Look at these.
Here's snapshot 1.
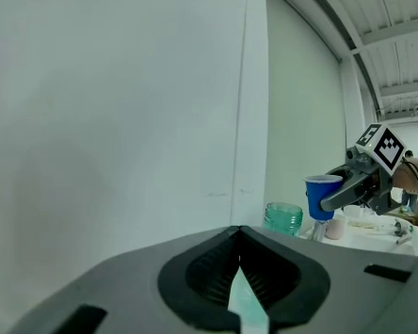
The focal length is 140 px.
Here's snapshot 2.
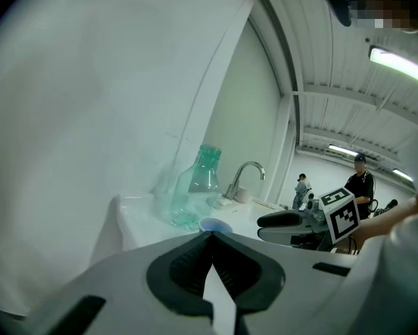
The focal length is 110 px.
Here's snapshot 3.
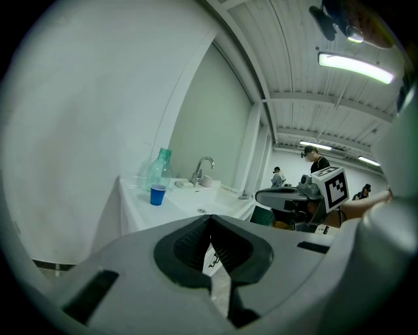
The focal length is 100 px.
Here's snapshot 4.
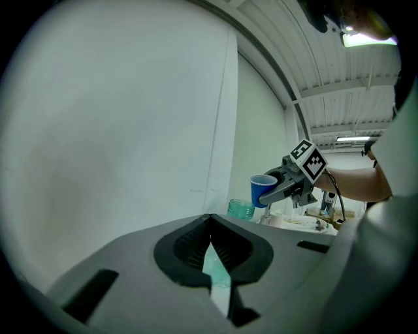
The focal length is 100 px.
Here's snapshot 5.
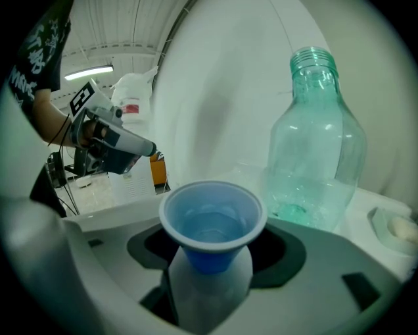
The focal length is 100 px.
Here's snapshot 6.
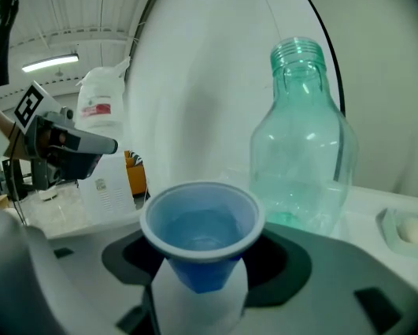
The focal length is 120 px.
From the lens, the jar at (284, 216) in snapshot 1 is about 0.201 metres away.
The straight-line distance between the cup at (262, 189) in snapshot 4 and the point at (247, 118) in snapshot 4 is 0.692 metres.
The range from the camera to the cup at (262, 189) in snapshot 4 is 0.214 metres.
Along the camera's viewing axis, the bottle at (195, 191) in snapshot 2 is 0.295 metres out.
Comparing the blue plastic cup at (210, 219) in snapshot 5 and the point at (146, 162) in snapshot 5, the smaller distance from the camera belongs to the blue plastic cup at (210, 219) in snapshot 5.
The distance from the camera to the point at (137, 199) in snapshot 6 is 1.620 metres.
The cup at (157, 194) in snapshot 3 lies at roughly 0.365 metres from the camera.
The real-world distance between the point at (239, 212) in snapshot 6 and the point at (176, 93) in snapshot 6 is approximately 0.605 metres.
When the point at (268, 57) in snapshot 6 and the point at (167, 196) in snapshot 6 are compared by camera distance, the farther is the point at (268, 57) in snapshot 6.
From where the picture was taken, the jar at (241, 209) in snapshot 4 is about 0.207 metres away.
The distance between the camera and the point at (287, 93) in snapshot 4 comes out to 1.280 metres.
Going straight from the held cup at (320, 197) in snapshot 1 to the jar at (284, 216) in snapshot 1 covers 0.071 metres.
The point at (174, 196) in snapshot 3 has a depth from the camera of 0.588 metres.
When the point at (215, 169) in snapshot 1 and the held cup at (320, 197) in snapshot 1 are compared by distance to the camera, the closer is the held cup at (320, 197) in snapshot 1.
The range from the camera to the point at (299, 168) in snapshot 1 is 0.661 metres.
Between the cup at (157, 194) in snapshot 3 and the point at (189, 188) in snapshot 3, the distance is 0.345 metres.
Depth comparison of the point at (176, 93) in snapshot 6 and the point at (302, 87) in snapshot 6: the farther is the point at (176, 93) in snapshot 6.
